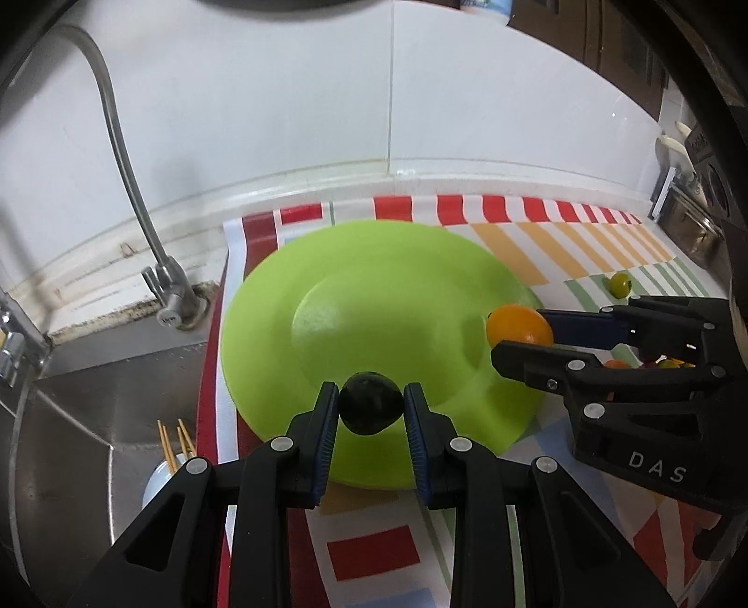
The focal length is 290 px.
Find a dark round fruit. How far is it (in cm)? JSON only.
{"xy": [370, 408], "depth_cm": 11.0}
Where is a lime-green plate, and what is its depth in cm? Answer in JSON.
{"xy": [327, 290], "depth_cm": 21.3}
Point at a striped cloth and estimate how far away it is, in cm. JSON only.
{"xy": [370, 552], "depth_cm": 10.4}
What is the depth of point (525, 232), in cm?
29.5
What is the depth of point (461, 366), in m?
0.172
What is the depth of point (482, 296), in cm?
20.7
